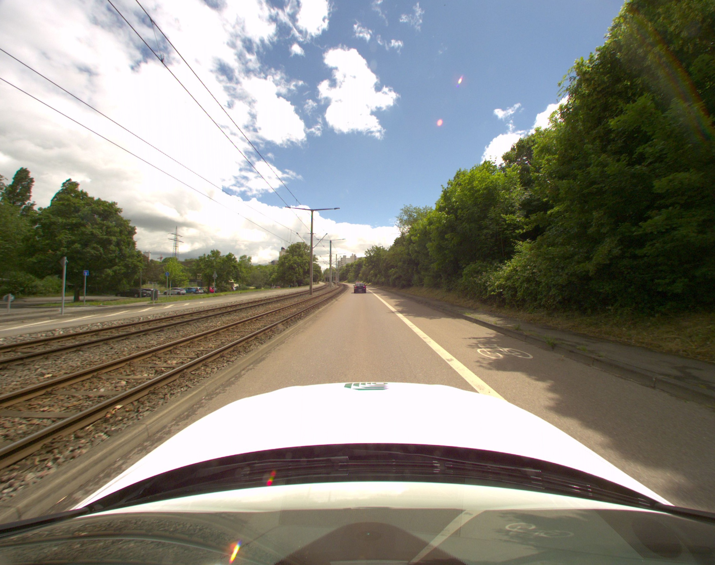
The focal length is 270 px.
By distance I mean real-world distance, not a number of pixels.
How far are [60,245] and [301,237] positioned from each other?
71.7 feet

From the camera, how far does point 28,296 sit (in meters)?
35.1

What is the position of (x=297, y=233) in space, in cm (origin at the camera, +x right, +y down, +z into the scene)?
(-765, -548, 3131)

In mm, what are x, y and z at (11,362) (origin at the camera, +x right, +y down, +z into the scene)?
(-6864, 1565, 5231)

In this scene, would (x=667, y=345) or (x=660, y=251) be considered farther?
(x=660, y=251)

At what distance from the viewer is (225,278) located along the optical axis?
164 ft

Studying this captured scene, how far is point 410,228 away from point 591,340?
115 ft

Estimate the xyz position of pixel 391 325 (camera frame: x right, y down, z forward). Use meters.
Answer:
(1.03, 1.56, 9.38)

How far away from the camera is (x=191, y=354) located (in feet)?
20.3

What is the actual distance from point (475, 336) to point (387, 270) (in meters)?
49.0

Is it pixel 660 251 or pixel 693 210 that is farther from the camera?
pixel 660 251

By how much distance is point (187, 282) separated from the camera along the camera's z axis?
7294 cm

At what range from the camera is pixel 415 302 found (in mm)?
20247

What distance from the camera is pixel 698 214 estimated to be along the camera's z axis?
16.5 ft

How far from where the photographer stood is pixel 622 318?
6.56 m

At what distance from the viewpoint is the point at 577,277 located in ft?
25.8

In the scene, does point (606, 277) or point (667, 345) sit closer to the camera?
point (667, 345)

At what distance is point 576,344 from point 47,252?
4124 centimetres

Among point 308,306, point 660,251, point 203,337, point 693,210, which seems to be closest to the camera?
point 693,210

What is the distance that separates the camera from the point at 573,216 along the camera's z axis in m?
6.94

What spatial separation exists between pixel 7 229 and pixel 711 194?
49618 mm

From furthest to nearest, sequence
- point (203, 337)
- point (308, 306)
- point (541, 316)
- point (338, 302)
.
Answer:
1. point (338, 302)
2. point (308, 306)
3. point (541, 316)
4. point (203, 337)

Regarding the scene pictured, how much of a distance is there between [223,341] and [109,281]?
30.1 meters
